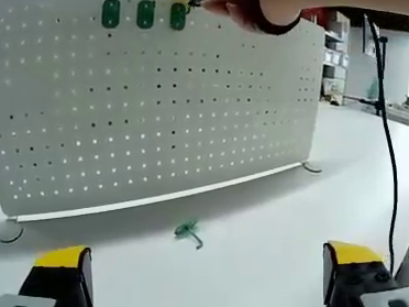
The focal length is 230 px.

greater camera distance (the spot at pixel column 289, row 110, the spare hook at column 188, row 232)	the spot at pixel column 289, row 110
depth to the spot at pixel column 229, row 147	45.6 centimetres
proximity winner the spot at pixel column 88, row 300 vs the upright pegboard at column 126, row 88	the spot at pixel column 88, row 300
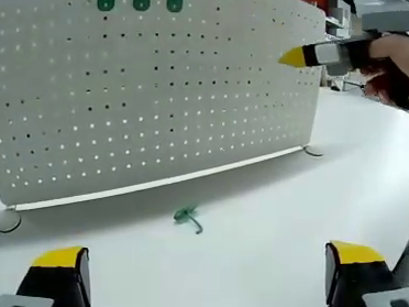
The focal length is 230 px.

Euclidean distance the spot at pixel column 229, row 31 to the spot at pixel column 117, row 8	19.2 centimetres
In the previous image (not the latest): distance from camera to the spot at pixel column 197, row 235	33.9 centimetres
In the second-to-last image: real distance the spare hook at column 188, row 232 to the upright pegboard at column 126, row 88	23.5 centimetres
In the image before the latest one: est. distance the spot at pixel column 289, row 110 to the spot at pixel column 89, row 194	44.9 centimetres
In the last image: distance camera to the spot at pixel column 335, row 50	20.3 centimetres
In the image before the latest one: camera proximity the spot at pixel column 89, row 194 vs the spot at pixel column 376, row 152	the spot at pixel column 89, row 194
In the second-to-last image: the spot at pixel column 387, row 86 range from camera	360.4 centimetres
